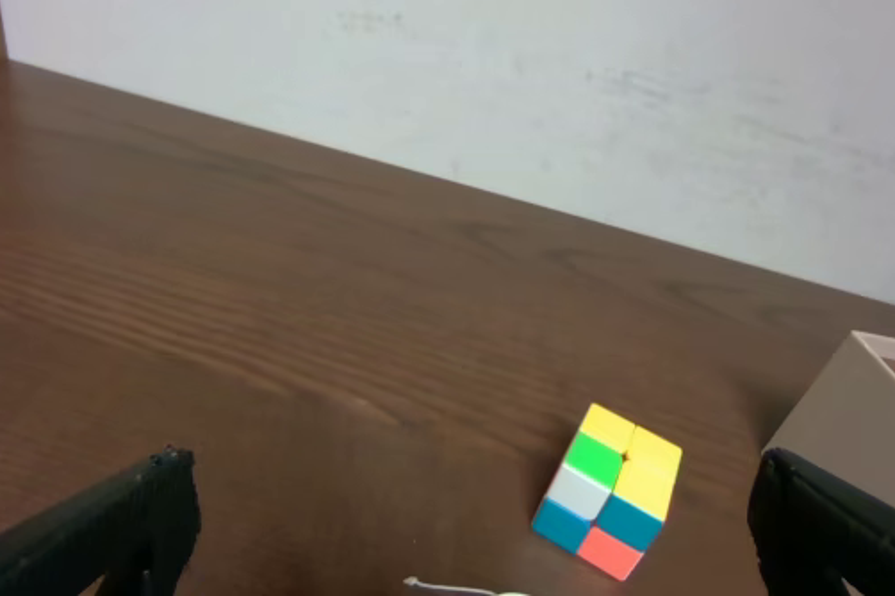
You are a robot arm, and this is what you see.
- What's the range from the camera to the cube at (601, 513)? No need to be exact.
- Estimated at 260 millimetres.
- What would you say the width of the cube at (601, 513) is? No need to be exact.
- Roughly 49 millimetres.
